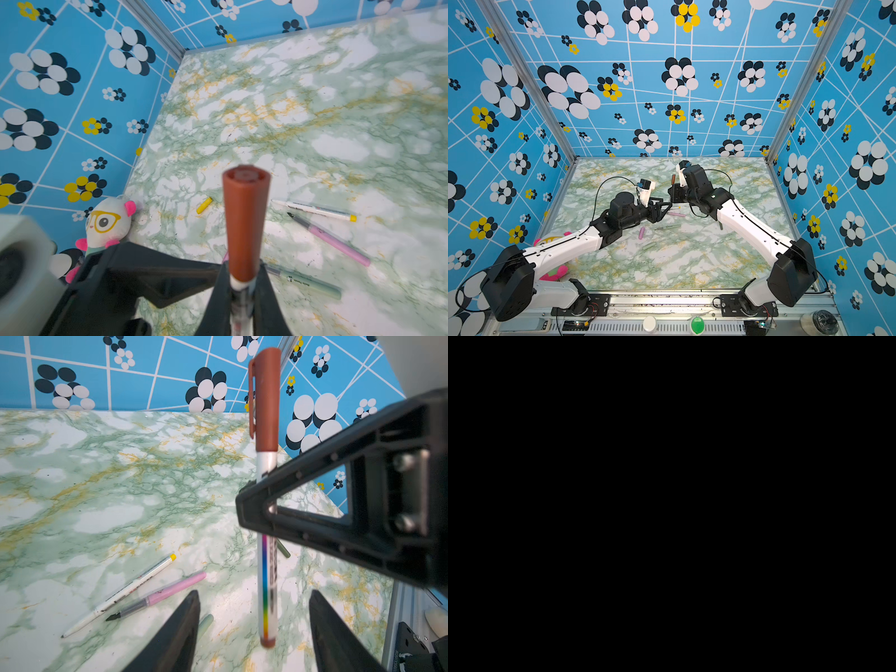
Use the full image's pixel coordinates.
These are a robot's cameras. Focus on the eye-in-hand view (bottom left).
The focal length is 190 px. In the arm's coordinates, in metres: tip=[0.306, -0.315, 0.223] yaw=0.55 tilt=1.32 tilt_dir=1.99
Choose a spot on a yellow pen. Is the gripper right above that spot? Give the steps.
Yellow pen: pixel (135, 583)
Where the gripper would land: (171, 663)
Error right in the picture ≈ -0.067 m
Error up in the picture ≈ 0.068 m
Picture right, in the arm's axes = (cos(yaw), sin(yaw)) = (cos(0.55), sin(0.55)) = (0.853, 0.523)
Picture up, in the arm's axes = (-sin(yaw), cos(yaw)) = (-0.523, 0.853)
Move = error right * picture right + error up * picture up = -0.067 * (0.853, 0.523) + 0.068 * (-0.523, 0.853) = (-0.093, 0.023) m
New position = tip + move = (0.306, -0.315) + (-0.093, 0.023) = (0.213, -0.292) m
Length of the move = sqrt((-0.093)^2 + 0.023^2) = 0.096 m
Lined up (within 0.02 m)? 0.096 >= 0.02, so no
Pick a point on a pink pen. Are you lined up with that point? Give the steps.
Pink pen: pixel (171, 589)
Where the gripper would land: (171, 663)
Error right in the picture ≈ -0.023 m
Error up in the picture ≈ 0.070 m
Picture right, in the arm's axes = (cos(yaw), sin(yaw)) = (cos(0.55), sin(0.55)) = (0.853, 0.523)
Picture up, in the arm's axes = (-sin(yaw), cos(yaw)) = (-0.523, 0.853)
Move = error right * picture right + error up * picture up = -0.023 * (0.853, 0.523) + 0.070 * (-0.523, 0.853) = (-0.056, 0.048) m
New position = tip + move = (0.306, -0.315) + (-0.056, 0.048) = (0.250, -0.267) m
Length of the move = sqrt((-0.056)^2 + 0.048^2) = 0.074 m
Lined up (within 0.02 m)? 0.074 >= 0.02, so no
